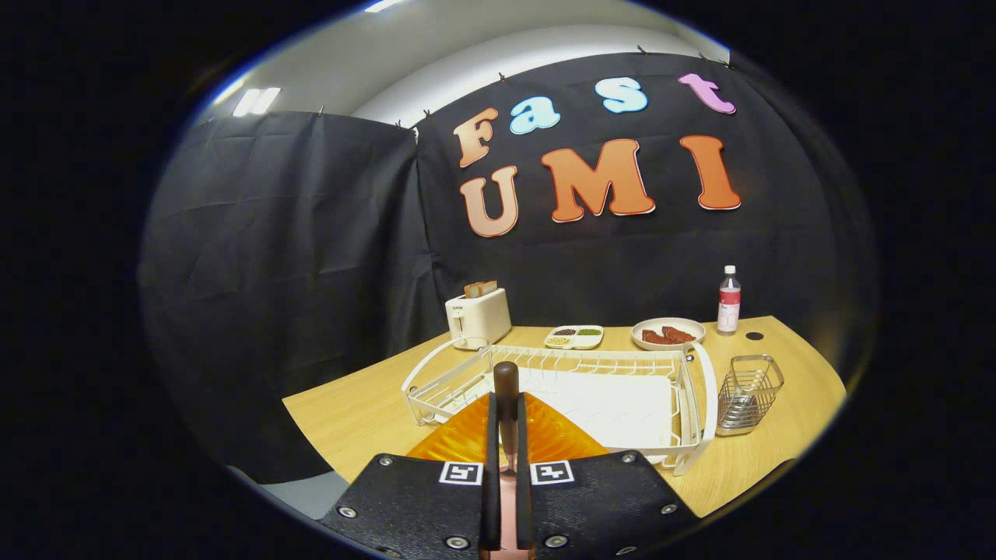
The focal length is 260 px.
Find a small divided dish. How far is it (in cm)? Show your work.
Position in the image: (573, 337)
Edge pixels: (545, 337), (602, 337)
Size in pixels = 602 - 545 = 57 px
Physical size ≈ 15.2 cm
Depth = focal length * physical size / size in pixels = 260 * 15.2 / 57 = 69.3 cm
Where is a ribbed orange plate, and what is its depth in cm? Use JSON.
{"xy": [455, 446], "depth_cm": 8.5}
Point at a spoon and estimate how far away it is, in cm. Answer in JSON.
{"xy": [506, 379], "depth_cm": 12.7}
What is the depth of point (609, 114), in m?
0.617
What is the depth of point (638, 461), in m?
0.057
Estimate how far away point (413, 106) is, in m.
1.185
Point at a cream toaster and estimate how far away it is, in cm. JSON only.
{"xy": [478, 317], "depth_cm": 64.2}
